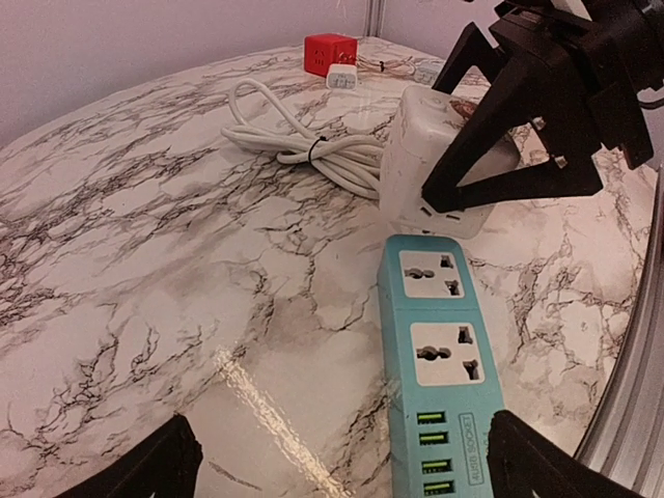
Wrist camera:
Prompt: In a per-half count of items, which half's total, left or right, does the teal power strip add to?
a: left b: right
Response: b

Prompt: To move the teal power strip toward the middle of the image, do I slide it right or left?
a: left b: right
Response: a

